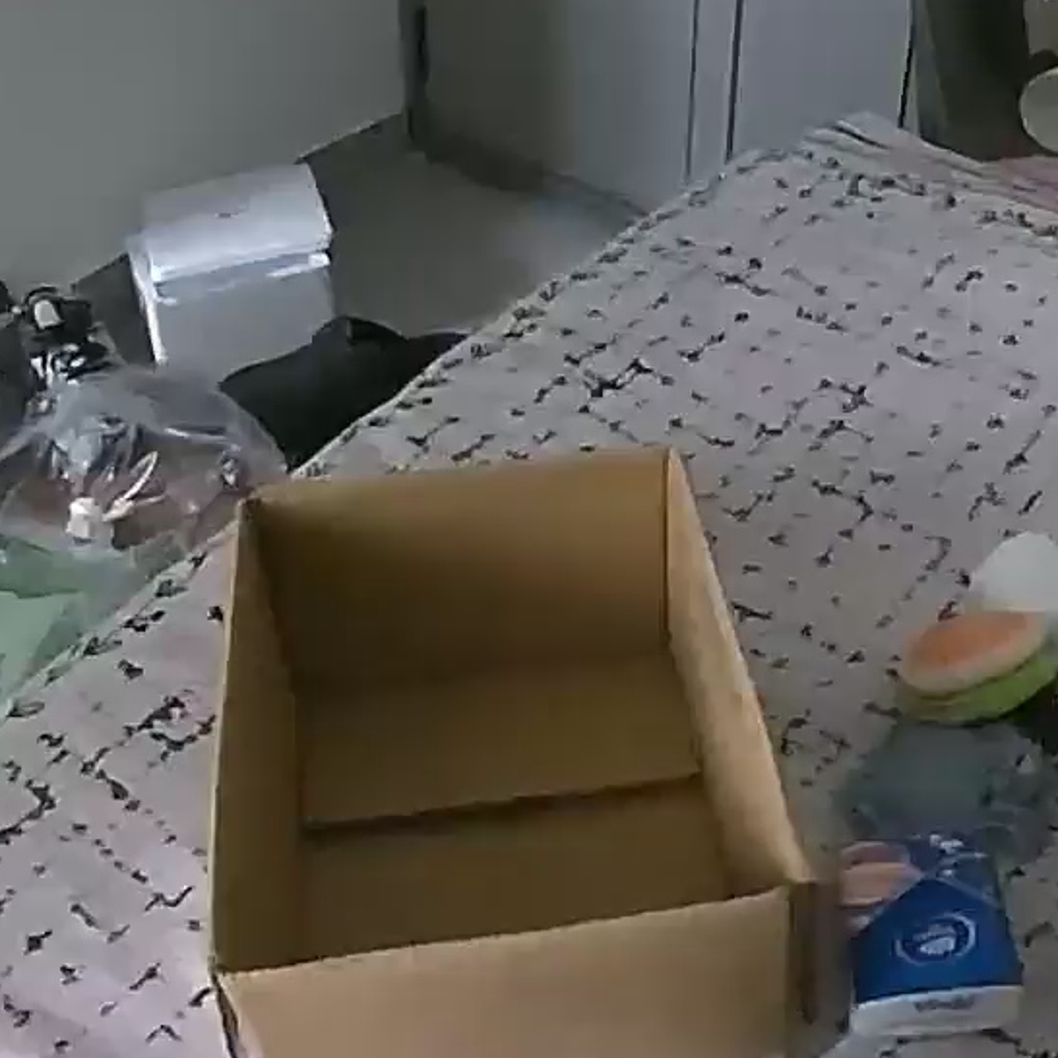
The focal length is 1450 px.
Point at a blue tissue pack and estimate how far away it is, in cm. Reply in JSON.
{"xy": [921, 907], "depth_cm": 44.7}
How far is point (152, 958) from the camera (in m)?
0.452
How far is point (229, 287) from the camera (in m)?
1.346
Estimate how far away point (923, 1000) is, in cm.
42.7
